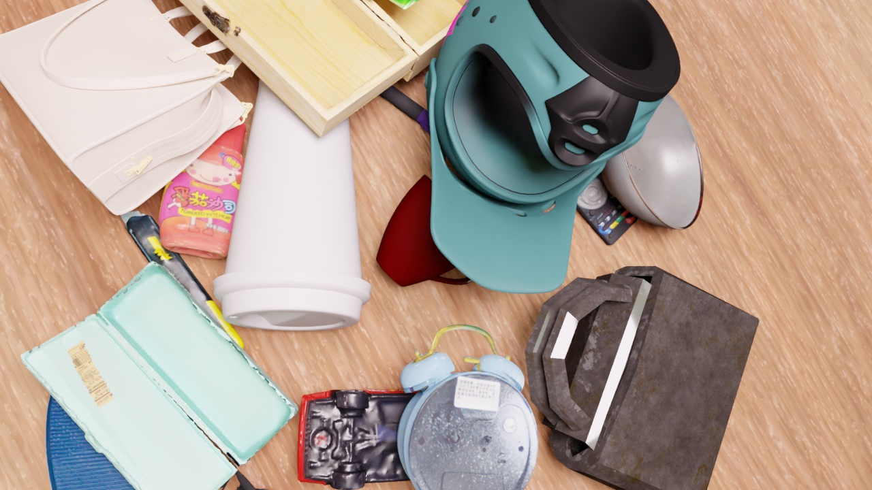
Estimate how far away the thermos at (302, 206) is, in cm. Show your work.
Edges: (345, 120), (297, 330)
Real span across the line of sight ~ 19.2 cm
Span in pixels = sqrt((345 - 297)**2 + (330 - 120)**2) = 215 px
Focal length ~ 630 px
Depth = focal length * real span / span in pixels = 630 * 19.2 / 215 = 56.3 cm
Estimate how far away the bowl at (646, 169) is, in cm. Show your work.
Edges: (685, 114), (613, 196)
Real span across the line of sight ~ 11.0 cm
Span in pixels = sqrt((685 - 613)**2 + (196 - 114)**2) = 109 px
Depth = focal length * real span / span in pixels = 630 * 11.0 / 109 = 63.6 cm
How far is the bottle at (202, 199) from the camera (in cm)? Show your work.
Edges: (243, 123), (218, 259)
Real span across the line of sight ~ 12.7 cm
Span in pixels = sqrt((243 - 218)**2 + (259 - 123)**2) = 138 px
Depth = focal length * real span / span in pixels = 630 * 12.7 / 138 = 58.0 cm
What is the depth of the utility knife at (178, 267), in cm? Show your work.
Edges: (139, 212), (240, 347)
Real span across the line of sight ~ 15.4 cm
Span in pixels = sqrt((240 - 139)**2 + (347 - 212)**2) = 169 px
Depth = focal length * real span / span in pixels = 630 * 15.4 / 169 = 57.4 cm
